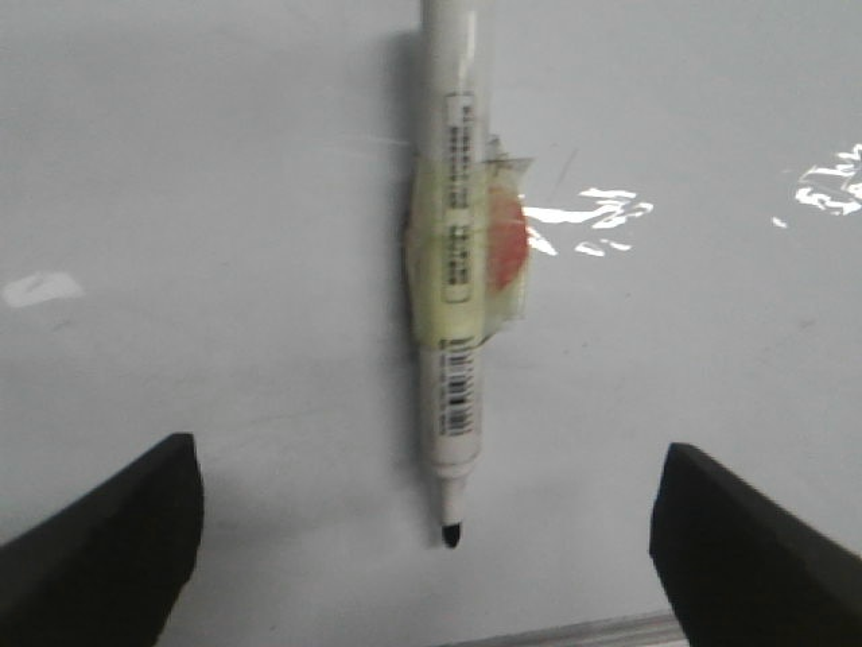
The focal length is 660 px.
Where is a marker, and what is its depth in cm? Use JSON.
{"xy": [465, 228], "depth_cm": 14.6}
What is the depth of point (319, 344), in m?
0.171
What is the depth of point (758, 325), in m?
0.183
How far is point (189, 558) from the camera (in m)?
0.108
